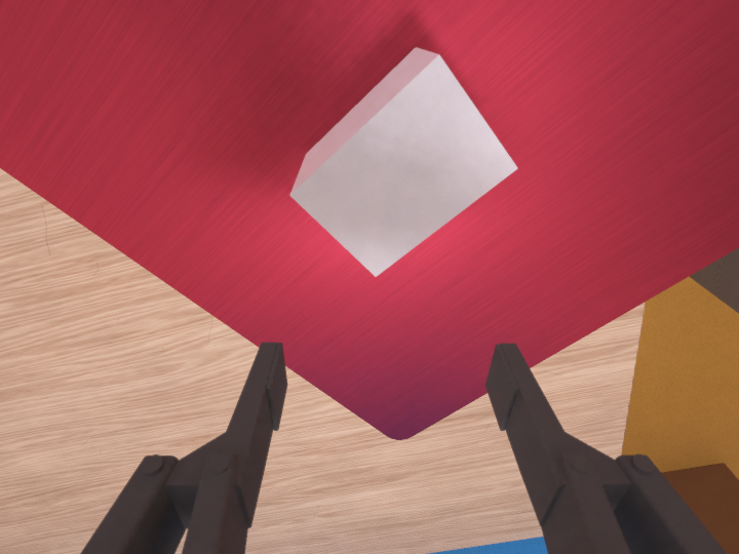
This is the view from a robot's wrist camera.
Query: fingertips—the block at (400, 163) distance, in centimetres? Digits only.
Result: 7.8
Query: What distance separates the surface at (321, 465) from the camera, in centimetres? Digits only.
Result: 37.0
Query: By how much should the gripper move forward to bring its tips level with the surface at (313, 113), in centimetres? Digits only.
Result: 12.3
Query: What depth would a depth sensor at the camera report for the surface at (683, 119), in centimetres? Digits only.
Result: 21.5
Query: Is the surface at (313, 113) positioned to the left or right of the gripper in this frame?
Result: left
